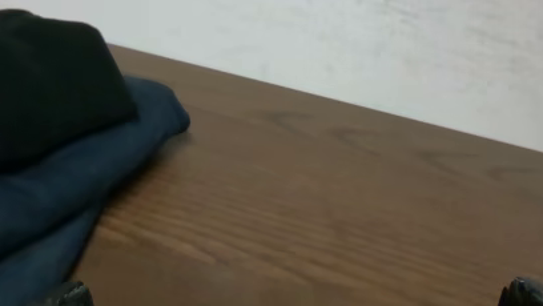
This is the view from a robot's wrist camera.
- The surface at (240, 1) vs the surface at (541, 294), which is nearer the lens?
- When the surface at (240, 1) and the surface at (541, 294) are compared by distance to the camera, the closer is the surface at (541, 294).
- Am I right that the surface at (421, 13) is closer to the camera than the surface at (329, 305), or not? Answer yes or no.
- No.
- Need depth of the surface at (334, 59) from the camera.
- The camera depth at the surface at (334, 59) is 59.3 cm.
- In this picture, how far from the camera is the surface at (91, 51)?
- As far as I can tell, the surface at (91, 51) is 33.0 cm from the camera.
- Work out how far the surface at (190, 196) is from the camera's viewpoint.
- From the viewpoint of this photo, the surface at (190, 196) is 38.4 cm away.
